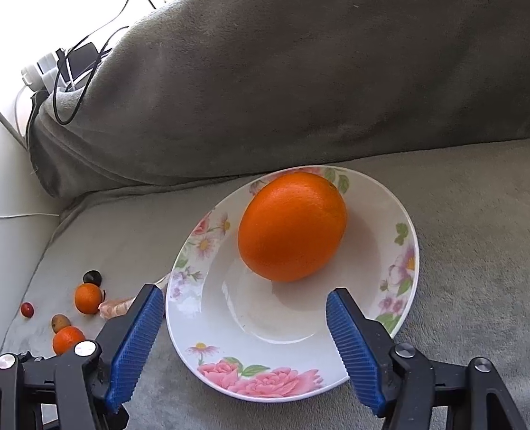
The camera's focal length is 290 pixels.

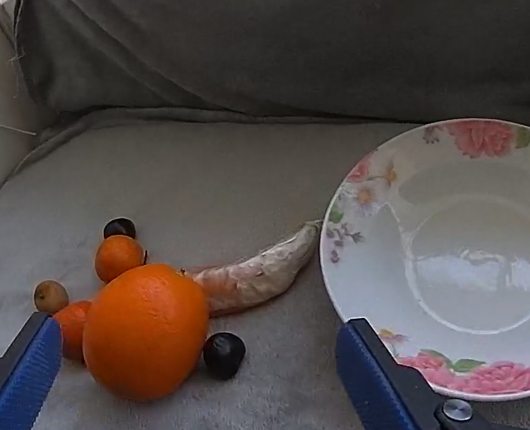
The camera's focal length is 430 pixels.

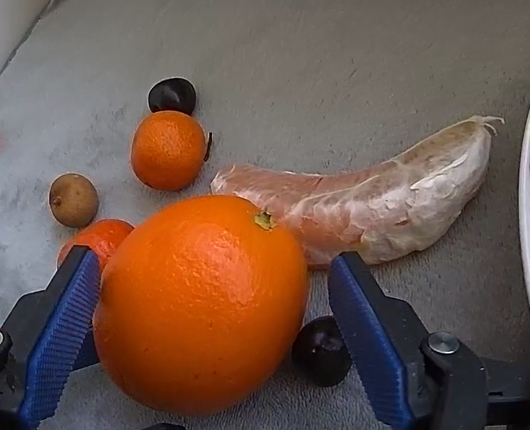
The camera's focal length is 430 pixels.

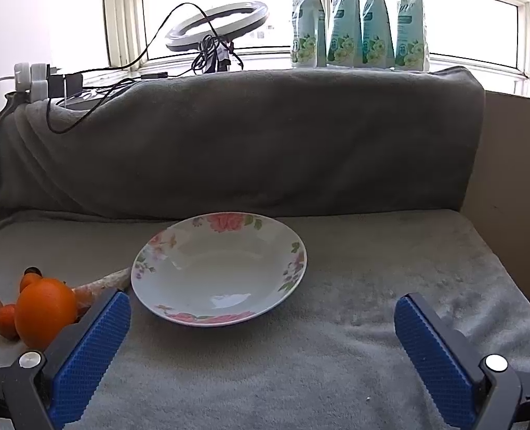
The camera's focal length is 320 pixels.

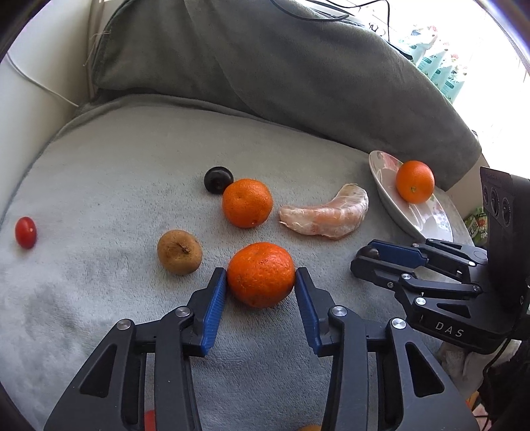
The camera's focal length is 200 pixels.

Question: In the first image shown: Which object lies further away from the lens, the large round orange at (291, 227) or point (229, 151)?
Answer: Point (229, 151)

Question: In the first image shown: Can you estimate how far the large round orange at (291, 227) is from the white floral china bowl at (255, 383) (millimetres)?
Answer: 93 mm

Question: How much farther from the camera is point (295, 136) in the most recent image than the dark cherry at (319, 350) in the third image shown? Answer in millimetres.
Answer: 137 mm

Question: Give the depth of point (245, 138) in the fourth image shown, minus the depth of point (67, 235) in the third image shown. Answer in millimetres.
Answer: 173 mm

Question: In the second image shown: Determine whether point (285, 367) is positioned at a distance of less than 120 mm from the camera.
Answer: Nope

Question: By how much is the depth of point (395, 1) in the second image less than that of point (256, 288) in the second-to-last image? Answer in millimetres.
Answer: 70 mm

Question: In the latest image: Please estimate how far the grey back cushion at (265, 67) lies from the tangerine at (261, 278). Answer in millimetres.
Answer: 242 mm

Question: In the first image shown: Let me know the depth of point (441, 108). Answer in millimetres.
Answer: 200 mm

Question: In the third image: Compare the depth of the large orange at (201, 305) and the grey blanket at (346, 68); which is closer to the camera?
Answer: The large orange

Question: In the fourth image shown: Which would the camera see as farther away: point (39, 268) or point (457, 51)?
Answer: Point (457, 51)

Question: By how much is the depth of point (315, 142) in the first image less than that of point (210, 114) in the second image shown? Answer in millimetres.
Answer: 138 mm

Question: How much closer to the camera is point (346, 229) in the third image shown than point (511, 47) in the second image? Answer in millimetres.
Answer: 107 mm

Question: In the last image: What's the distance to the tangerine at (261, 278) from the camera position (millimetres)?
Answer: 102 mm

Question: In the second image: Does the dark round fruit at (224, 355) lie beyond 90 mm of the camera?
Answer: Yep

